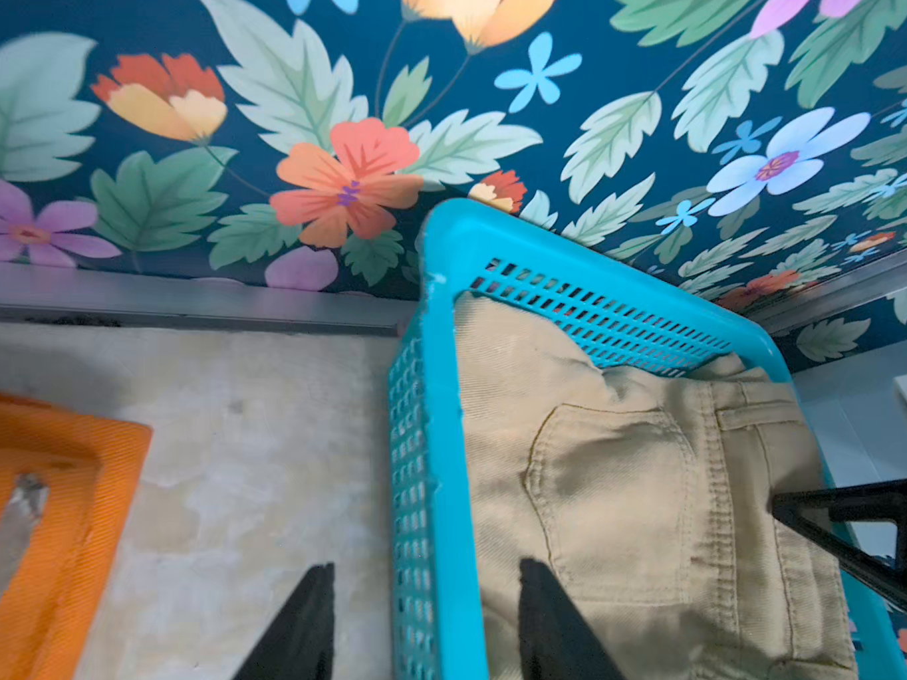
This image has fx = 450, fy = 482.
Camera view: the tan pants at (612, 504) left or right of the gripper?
right
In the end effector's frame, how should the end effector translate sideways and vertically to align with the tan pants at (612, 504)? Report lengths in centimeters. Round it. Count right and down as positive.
(11, 13)
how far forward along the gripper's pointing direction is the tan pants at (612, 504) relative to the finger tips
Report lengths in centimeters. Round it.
14
